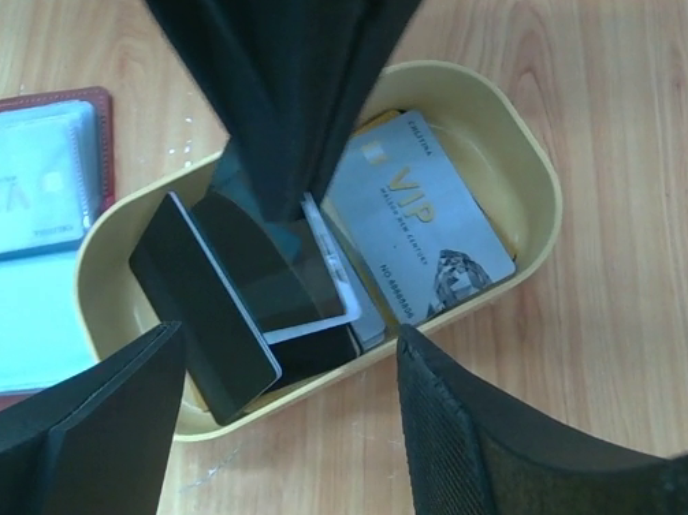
Can you tell how far point (7, 342) is from the camera, in millimetres? Roughly is fine.
About 251mm from the camera.

Can you tell how far point (40, 415) is from the camera, in millimetres? Roughly is fine.
About 85mm from the camera.

Can you tell how far point (439, 381) is from the camera, in millimetres? Roughly is fine.
About 103mm from the camera.

Can you tell how far point (487, 297) is from the camera, in millimetres? Roughly is fine.
About 217mm from the camera.

Can you tell how far point (173, 15) is from the camera, in millimetres? Roughly is fine.
About 149mm from the camera.

Can you tell how far point (666, 126) is from the camera, in millimetres? Roughly is fine.
About 279mm from the camera.

